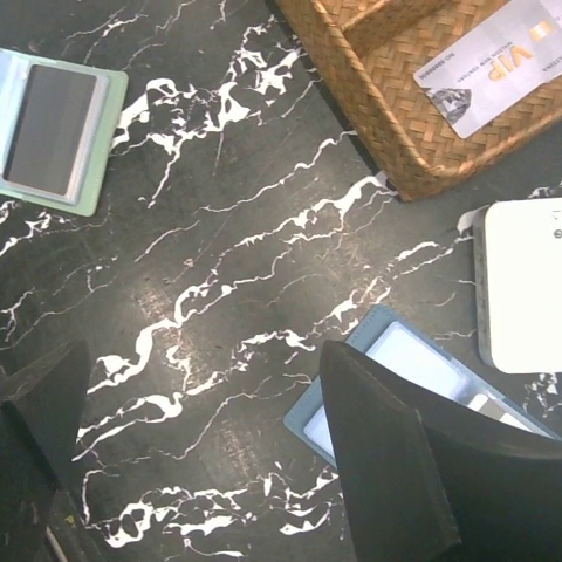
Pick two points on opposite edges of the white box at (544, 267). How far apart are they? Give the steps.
Real size ≈ 10.3 cm
Endpoints: (541, 199), (549, 372)
Size in the image = √((549 - 541)² + (372 - 199)²) = 173 px
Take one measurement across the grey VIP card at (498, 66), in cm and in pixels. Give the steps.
Real size ≈ 5.5 cm
Endpoints: (472, 29), (521, 99)
Size in the image = √((521 - 472)² + (99 - 29)²) = 85 px
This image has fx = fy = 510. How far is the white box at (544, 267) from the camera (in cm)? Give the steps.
Distance from the camera = focal length × real size / size in the image = 510 × 10.3 / 173 = 30.4 cm
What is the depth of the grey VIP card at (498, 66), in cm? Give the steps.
Distance from the camera = focal length × real size / size in the image = 510 × 5.5 / 85 = 33.0 cm
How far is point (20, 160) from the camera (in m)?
0.361
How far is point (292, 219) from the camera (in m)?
0.345
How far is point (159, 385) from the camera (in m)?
0.360
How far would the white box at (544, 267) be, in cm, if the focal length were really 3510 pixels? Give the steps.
Distance from the camera = focal length × real size / size in the image = 3510 × 10.3 / 173 = 209.0 cm
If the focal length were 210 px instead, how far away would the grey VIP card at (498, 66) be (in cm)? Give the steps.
Distance from the camera = focal length × real size / size in the image = 210 × 5.5 / 85 = 13.6 cm
